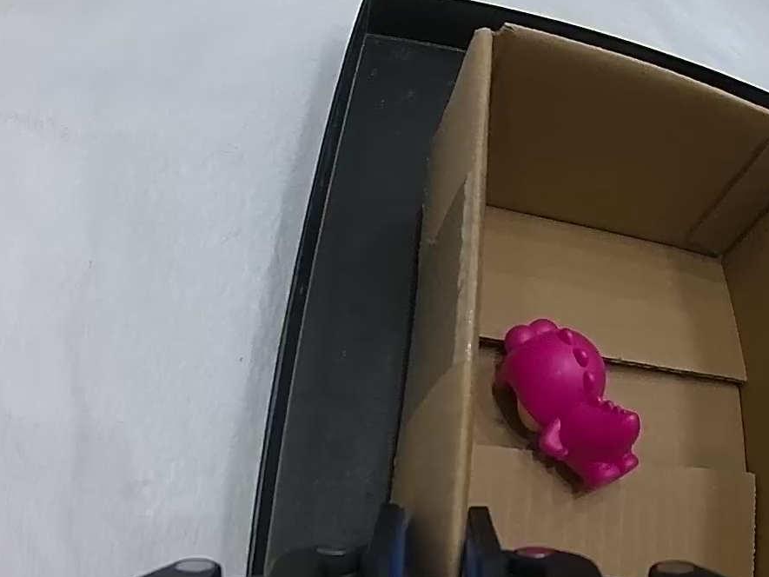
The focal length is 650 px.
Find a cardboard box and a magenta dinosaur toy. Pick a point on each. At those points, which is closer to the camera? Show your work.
Cardboard box: at (605, 195), depth ≈ 24.9 cm
Magenta dinosaur toy: at (556, 374), depth ≈ 20.4 cm
Comparison: 20.4 < 24.9
Closer to the camera: magenta dinosaur toy
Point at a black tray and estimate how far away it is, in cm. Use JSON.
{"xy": [344, 348], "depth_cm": 23.9}
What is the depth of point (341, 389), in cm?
23.2
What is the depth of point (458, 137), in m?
0.190
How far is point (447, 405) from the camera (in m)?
0.145
